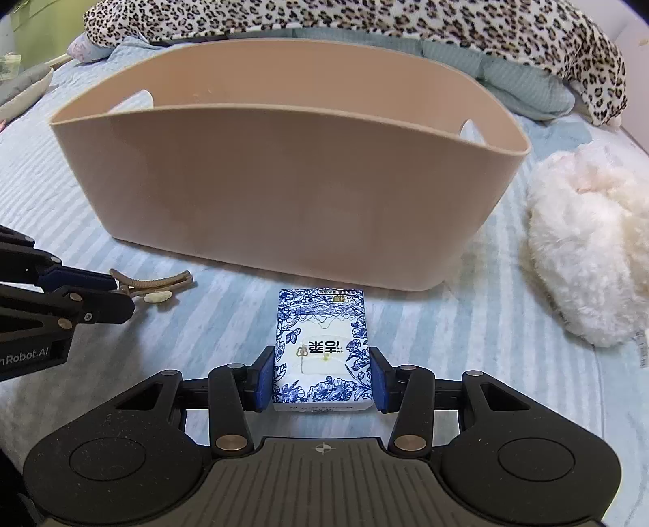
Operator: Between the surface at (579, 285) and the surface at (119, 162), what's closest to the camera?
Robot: The surface at (119, 162).
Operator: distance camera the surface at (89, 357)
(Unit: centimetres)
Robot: 14.8 cm.
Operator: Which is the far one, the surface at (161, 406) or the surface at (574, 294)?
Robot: The surface at (574, 294).
